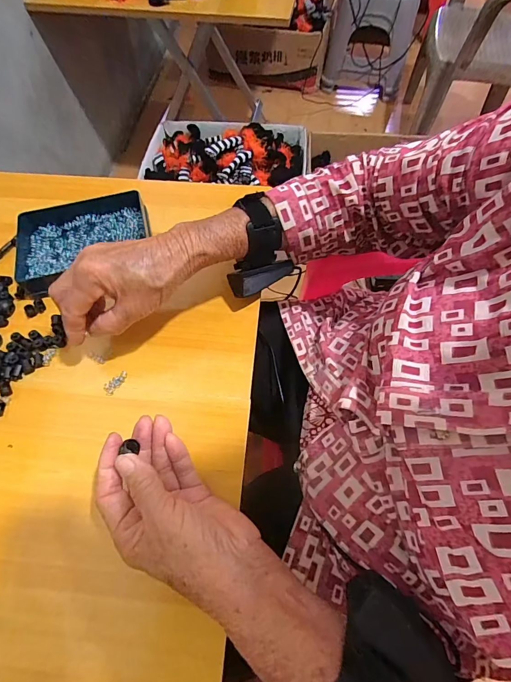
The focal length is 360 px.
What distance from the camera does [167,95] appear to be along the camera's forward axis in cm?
160.2

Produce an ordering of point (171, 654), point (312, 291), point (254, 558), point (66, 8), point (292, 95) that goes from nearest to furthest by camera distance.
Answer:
point (254, 558)
point (171, 654)
point (312, 291)
point (66, 8)
point (292, 95)

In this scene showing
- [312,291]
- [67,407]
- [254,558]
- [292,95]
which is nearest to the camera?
[254,558]

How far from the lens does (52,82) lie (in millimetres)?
895

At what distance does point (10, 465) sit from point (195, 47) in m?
1.32

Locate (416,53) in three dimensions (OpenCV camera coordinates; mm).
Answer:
(621, -1115, 1330)

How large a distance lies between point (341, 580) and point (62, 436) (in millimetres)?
287

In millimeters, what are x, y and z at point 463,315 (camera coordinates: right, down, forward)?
(144, -18, 249)

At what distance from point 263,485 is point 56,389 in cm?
27.3

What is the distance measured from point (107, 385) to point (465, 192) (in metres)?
0.35

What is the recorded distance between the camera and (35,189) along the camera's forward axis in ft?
1.58

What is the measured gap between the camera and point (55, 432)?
34.3 centimetres

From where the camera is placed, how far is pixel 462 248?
25.6 cm

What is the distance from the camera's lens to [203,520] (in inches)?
9.79

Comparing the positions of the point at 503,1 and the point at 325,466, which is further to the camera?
the point at 503,1

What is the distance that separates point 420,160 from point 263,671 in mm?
372

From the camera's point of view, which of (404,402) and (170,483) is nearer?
(404,402)

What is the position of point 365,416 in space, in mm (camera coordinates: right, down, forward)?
(89, 60, 294)

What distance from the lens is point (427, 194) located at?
0.944 ft

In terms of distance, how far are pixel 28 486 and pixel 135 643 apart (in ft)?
0.50

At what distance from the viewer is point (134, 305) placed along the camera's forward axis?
12.28 inches

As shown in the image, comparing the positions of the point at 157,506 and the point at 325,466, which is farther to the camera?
the point at 325,466

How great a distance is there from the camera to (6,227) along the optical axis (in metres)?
0.45
